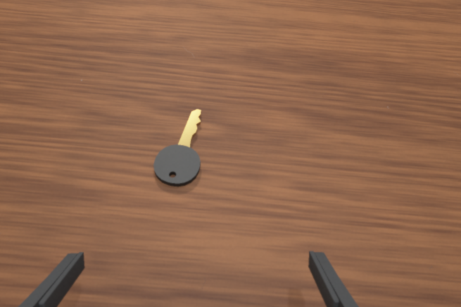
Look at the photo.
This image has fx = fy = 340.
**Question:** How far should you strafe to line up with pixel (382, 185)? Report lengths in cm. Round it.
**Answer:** 10 right

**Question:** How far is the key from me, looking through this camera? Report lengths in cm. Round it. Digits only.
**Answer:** 20

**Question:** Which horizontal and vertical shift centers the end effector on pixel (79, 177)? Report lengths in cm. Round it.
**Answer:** 7 left; 2 up

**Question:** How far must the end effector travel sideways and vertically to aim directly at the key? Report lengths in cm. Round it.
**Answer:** 1 left; 3 up

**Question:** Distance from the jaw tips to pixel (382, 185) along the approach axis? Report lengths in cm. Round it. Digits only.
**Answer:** 5

